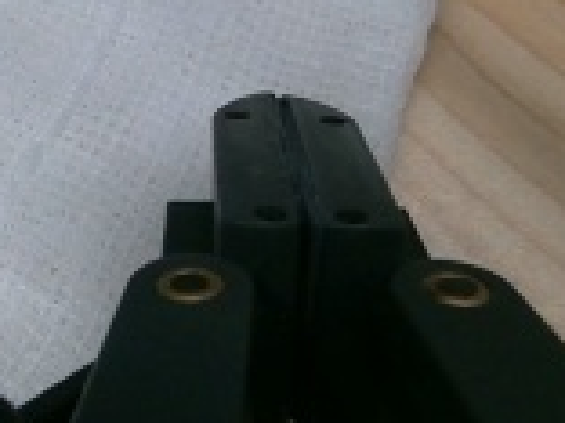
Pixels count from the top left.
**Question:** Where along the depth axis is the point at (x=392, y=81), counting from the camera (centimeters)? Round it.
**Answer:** Around 13cm.

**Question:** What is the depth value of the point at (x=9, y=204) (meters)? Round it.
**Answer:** 0.11m.

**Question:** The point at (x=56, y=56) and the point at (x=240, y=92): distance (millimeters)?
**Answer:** 33mm

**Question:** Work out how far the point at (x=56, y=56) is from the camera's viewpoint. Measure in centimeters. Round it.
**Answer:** It's roughly 12cm from the lens.

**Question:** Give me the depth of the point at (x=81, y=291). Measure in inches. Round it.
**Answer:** Looks like 4in.

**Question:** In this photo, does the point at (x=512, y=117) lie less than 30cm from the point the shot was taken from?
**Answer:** yes

